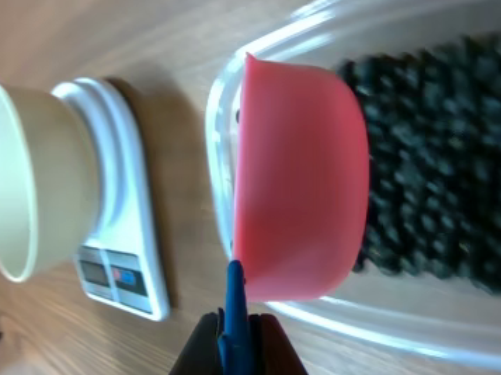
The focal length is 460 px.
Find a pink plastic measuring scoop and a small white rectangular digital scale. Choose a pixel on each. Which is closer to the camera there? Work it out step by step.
Pink plastic measuring scoop: pixel (303, 162), depth ~ 12.2 cm
Small white rectangular digital scale: pixel (115, 259), depth ~ 41.5 cm
Compare the depths: 12.2 < 41.5
Closer: pink plastic measuring scoop
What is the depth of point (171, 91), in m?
0.354
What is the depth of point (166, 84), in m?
0.358
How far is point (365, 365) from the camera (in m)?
0.254
